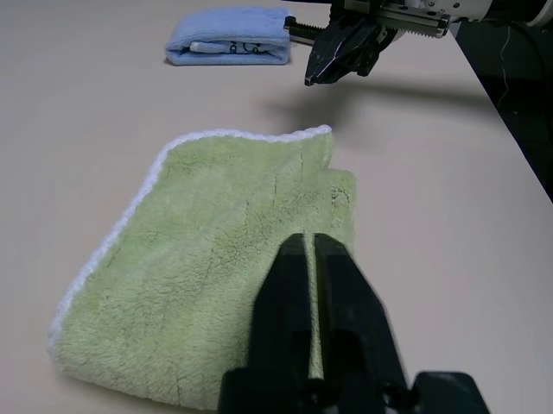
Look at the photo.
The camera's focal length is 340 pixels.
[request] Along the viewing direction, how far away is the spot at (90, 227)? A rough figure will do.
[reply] Around 26 cm
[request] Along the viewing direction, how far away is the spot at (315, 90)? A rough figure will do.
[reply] Around 42 cm
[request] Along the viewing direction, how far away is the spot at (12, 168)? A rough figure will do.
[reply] Around 31 cm
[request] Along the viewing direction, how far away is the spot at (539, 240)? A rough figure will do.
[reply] Around 25 cm
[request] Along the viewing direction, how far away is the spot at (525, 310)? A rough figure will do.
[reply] Around 21 cm
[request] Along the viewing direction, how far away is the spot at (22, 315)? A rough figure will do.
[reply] Around 21 cm
